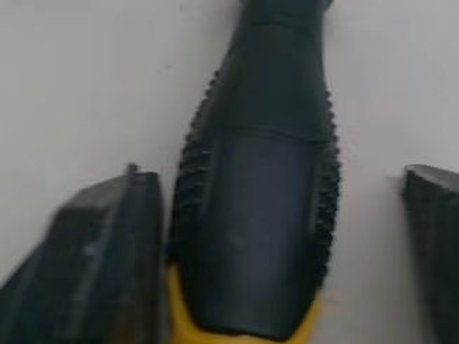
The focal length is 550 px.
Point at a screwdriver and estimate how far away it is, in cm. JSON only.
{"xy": [257, 188], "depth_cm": 8.0}
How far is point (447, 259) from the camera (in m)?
0.081
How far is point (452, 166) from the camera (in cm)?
10.2
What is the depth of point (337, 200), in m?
0.090
